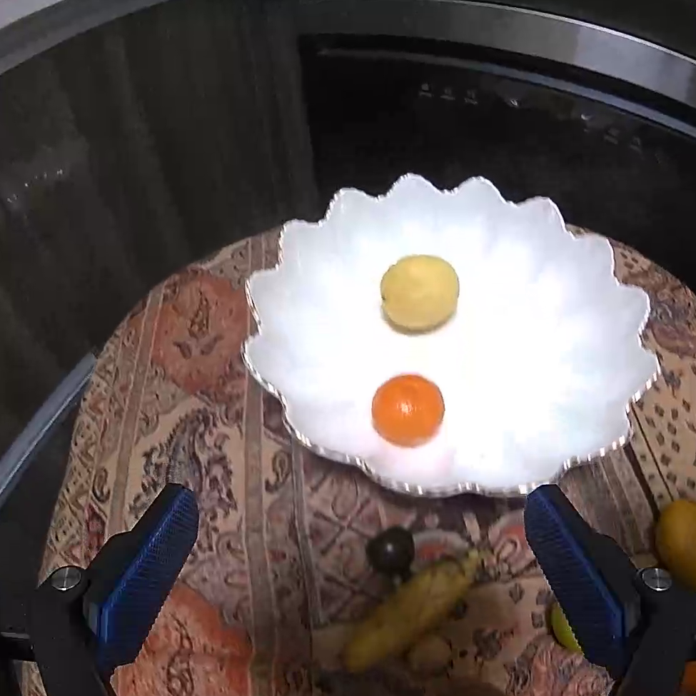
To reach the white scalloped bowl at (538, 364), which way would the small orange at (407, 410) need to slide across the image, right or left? Right
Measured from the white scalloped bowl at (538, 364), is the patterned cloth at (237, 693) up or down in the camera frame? Down
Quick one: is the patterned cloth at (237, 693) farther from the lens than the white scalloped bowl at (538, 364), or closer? Closer
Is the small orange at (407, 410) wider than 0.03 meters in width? Yes
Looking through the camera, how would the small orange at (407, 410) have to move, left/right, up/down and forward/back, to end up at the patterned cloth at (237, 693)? Left 0.100 meters, then down 0.163 meters, then back 0.068 meters
